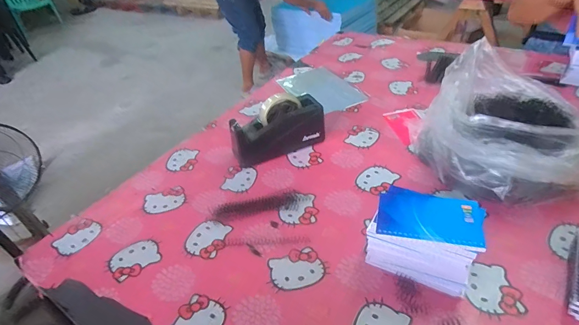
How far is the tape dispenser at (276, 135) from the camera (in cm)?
76.0
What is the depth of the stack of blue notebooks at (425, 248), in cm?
49.7
